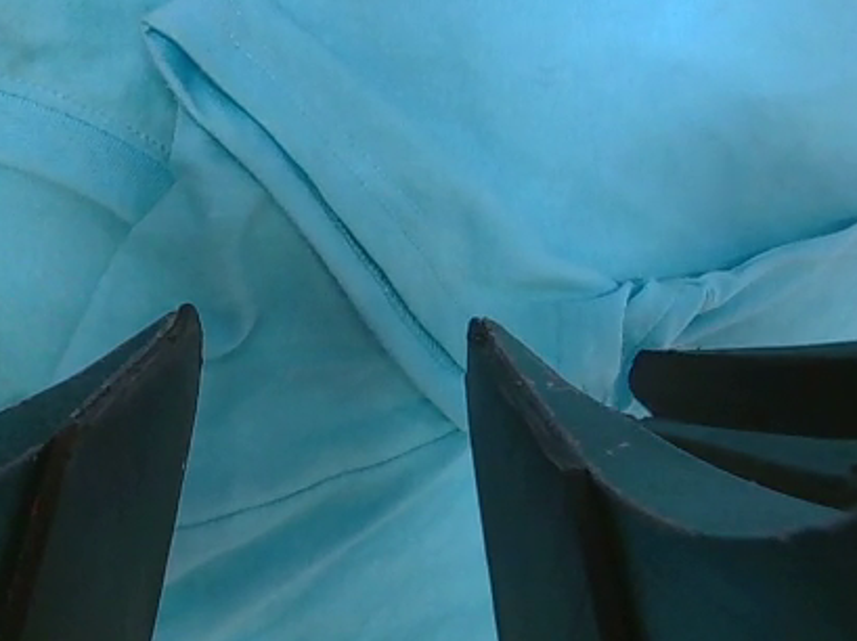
(1) How much more forward travel do the fingers need to be level with the turquoise cloth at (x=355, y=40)?
Solution: The turquoise cloth is 9.3 cm ahead.
